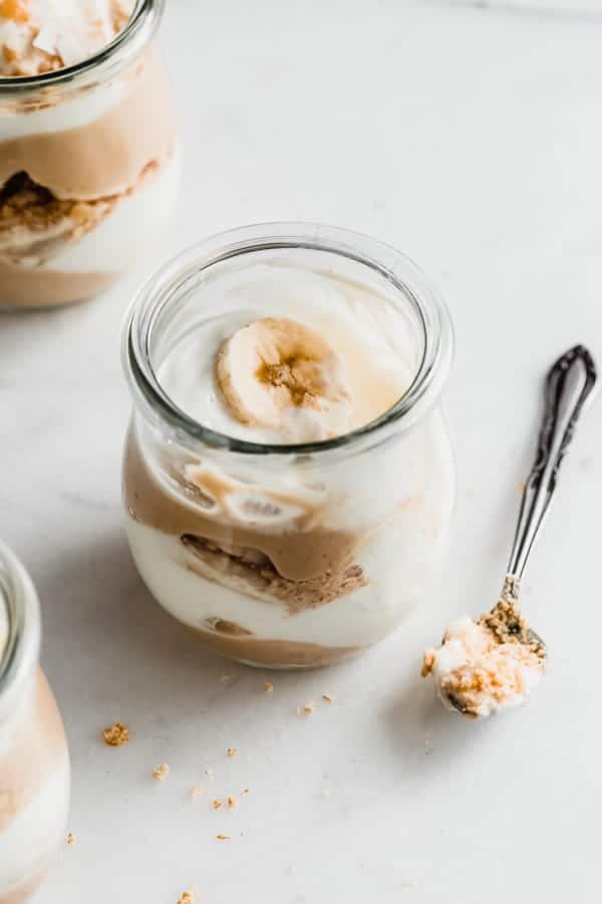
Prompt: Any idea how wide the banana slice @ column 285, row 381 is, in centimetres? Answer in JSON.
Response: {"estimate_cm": 3.1}

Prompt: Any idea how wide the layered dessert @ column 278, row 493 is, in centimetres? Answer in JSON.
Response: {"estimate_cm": 6.8}

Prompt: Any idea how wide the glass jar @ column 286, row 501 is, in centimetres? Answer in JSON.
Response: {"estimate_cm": 6.8}

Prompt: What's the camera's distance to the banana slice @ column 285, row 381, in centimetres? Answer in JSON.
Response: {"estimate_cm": 47.7}

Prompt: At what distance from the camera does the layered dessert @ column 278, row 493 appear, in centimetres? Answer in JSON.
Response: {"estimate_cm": 45.5}

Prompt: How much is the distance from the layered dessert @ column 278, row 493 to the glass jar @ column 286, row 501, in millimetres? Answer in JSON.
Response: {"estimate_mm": 2}

